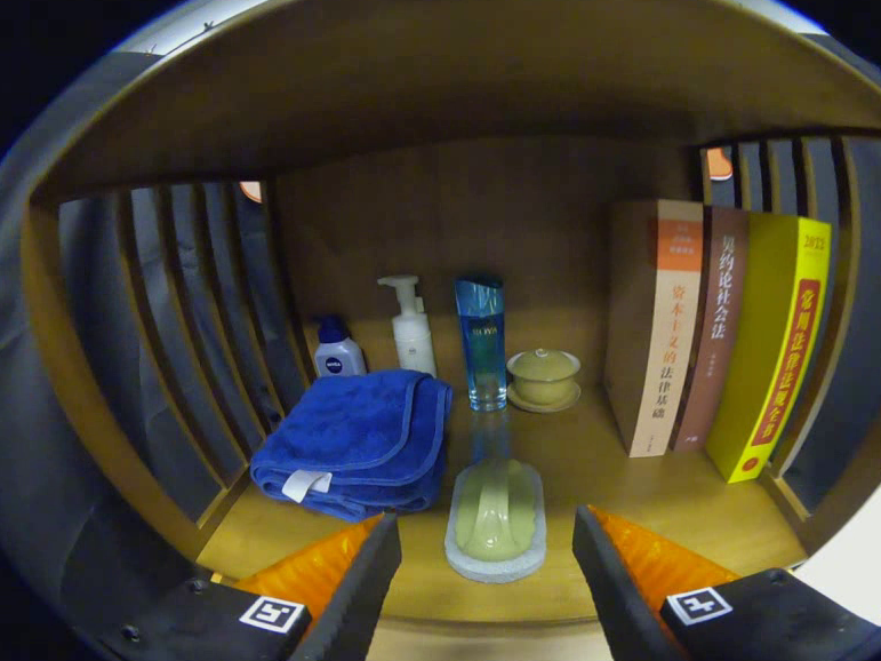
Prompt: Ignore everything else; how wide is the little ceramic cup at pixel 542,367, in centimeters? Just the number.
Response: 6.6

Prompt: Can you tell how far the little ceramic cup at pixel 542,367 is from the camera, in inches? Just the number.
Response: 16.6

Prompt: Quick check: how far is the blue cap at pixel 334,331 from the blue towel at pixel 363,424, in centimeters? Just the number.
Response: 19.1

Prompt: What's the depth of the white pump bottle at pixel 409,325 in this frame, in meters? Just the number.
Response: 0.445

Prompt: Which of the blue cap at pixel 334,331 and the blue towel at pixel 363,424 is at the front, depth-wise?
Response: blue towel

